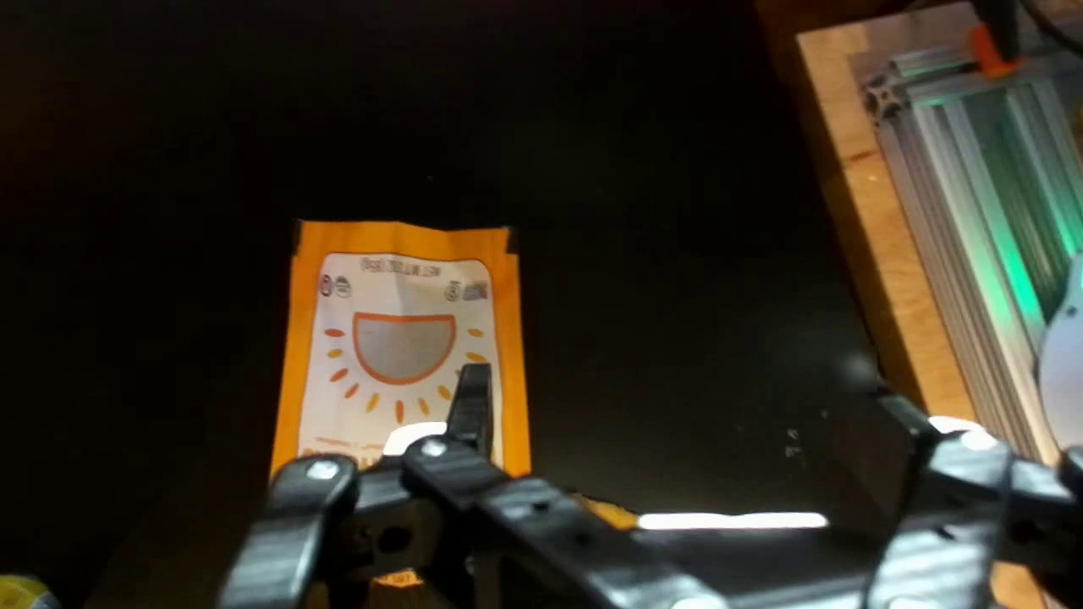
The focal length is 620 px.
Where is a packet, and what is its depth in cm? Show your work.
Pixel: (398, 338)
Opposite edges: (286, 346), (521, 349)
Apparent span = √((521 - 286)² + (349 - 346)²) = 235 px
Actual span ≈ 13.7 cm
Distance = focal length × actual span / apparent span = 620 × 13.7 / 235 = 36.1 cm
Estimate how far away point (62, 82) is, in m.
0.369
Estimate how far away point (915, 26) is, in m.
0.472
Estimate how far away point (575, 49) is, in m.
0.417
